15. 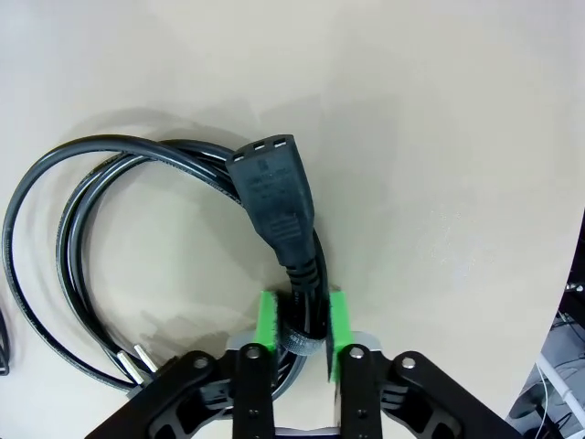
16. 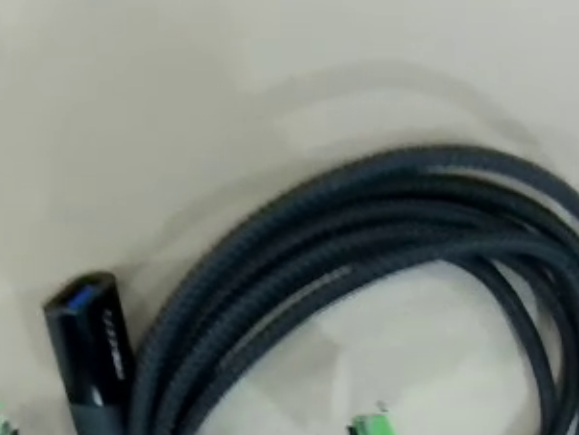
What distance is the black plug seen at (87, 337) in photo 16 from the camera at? 12.2 cm
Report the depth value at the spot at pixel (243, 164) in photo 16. 13.2 cm
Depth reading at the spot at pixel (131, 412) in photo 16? 12.7 cm
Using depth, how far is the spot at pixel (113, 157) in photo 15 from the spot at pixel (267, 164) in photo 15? 7.3 cm
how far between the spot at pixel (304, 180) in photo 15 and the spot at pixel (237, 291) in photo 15 7.3 cm
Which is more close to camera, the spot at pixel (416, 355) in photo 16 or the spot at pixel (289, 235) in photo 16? the spot at pixel (289, 235) in photo 16
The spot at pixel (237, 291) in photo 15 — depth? 15.4 cm
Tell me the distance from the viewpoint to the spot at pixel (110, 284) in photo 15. 15.3 cm
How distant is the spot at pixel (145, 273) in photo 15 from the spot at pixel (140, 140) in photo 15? 6.9 cm
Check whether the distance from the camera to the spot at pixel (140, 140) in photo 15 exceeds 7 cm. yes
